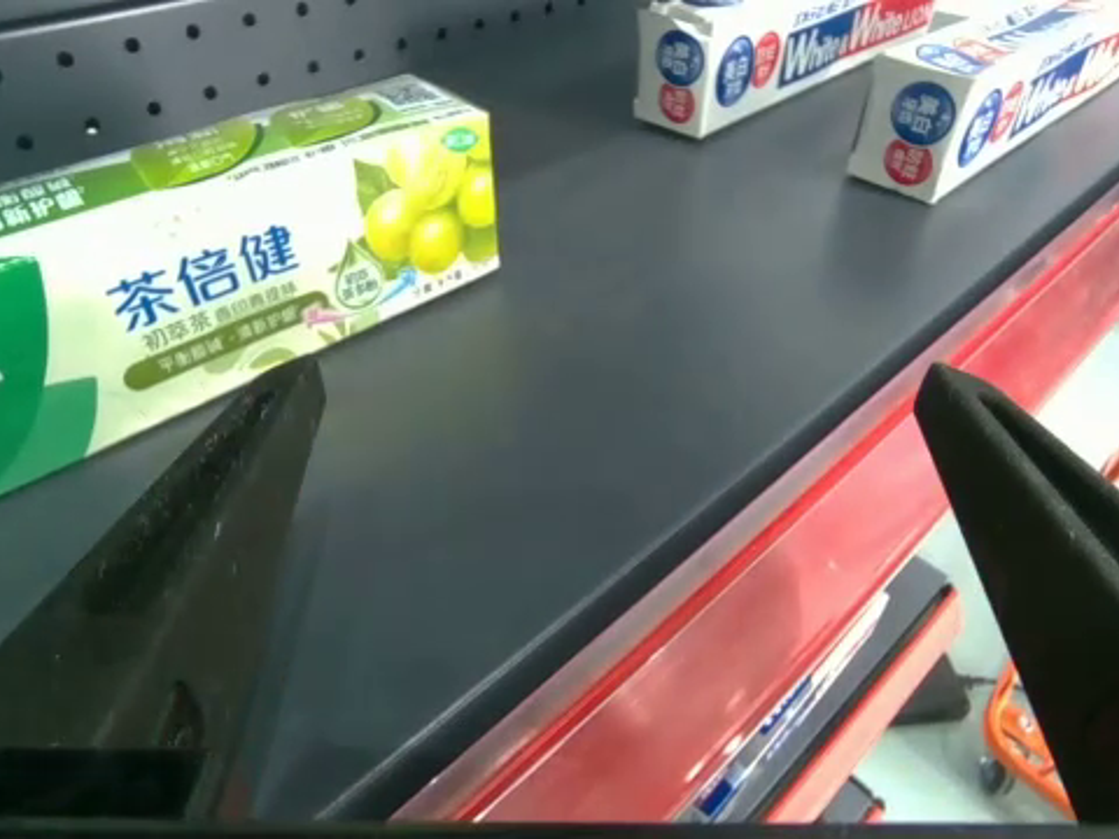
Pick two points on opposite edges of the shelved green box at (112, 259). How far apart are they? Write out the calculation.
Actual size ~ 6.6 cm
Edge pixels: (71, 166), (181, 413)
Size in pixels = sqrt((181 - 71)**2 + (413 - 166)**2) = 270 px
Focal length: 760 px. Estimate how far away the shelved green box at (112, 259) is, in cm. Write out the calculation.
Depth = focal length * actual size / size in pixels = 760 * 6.6 / 270 = 18.6 cm
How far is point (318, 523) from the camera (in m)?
0.176
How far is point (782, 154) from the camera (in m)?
0.308
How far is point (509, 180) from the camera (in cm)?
30.8
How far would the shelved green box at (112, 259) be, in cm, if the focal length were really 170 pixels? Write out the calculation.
Depth = focal length * actual size / size in pixels = 170 * 6.6 / 270 = 4.2 cm
